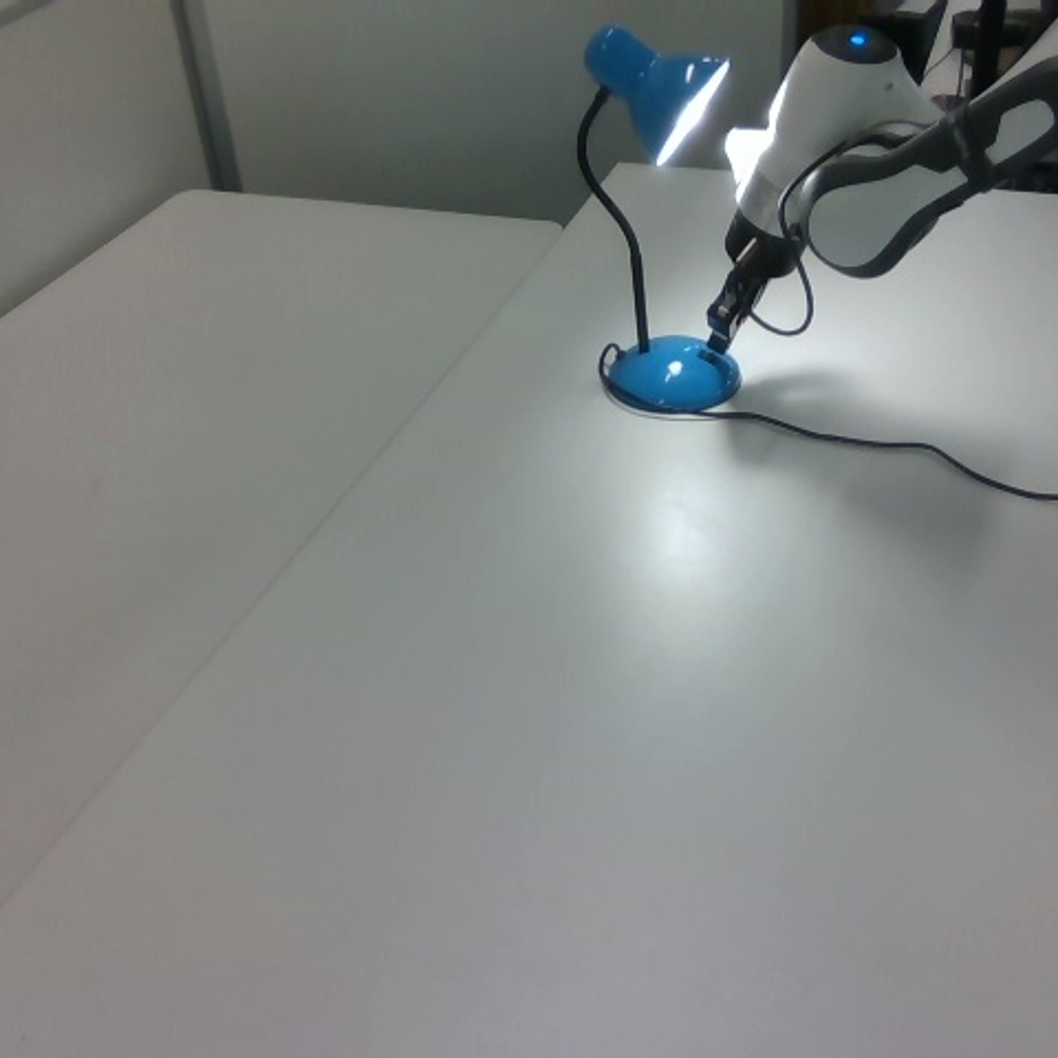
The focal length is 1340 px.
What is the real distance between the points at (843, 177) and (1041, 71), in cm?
16.7
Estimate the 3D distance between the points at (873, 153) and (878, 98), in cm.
6.7
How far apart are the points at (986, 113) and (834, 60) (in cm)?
16.2
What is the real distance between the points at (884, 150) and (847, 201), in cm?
5.9
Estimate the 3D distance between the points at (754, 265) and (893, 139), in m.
0.201
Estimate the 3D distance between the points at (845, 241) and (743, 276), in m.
0.204
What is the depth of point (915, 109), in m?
1.113
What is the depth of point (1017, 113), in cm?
97.4
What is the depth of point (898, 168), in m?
1.038
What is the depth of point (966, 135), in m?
0.999
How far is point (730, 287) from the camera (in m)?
1.292
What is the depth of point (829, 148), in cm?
114.7
